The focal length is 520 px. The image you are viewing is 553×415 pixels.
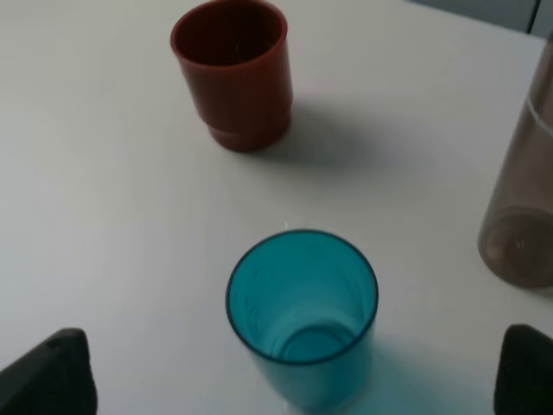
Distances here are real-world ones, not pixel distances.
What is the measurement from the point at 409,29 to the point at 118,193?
11.95 inches

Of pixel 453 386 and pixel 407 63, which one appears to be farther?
pixel 407 63

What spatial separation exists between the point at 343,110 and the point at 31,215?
258 mm

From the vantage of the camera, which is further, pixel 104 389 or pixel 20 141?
pixel 20 141

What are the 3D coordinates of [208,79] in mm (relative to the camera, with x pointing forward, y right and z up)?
(355, -47, 88)

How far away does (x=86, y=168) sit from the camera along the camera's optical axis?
1.390ft

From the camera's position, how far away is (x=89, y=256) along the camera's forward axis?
0.378 metres

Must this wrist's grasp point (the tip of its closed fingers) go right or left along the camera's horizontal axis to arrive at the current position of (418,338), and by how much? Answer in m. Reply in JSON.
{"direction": "right", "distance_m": 0.083}

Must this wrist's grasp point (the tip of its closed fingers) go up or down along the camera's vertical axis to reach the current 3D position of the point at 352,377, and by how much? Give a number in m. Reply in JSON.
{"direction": "down", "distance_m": 0.056}

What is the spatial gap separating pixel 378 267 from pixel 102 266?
0.627ft

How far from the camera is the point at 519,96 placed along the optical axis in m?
0.434

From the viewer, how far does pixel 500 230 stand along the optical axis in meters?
0.301

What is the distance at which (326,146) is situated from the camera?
0.414 meters

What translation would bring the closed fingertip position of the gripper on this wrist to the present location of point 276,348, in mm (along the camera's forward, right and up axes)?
(201, -4, -55)

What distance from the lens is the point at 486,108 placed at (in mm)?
427

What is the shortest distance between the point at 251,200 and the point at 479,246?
0.161 meters

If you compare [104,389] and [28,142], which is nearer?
[104,389]

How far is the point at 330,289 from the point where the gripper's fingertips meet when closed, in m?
0.179

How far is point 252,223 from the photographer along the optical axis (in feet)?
1.247

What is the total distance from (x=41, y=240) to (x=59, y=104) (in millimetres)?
143

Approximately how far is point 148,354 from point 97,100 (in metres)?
0.243

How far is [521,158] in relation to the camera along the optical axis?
0.253m

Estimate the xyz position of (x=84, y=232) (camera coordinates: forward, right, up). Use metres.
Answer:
(0.389, -0.143, -0.017)

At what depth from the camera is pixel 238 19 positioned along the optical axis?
0.397 meters

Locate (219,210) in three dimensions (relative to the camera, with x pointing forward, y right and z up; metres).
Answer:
(0.389, -0.043, -0.001)
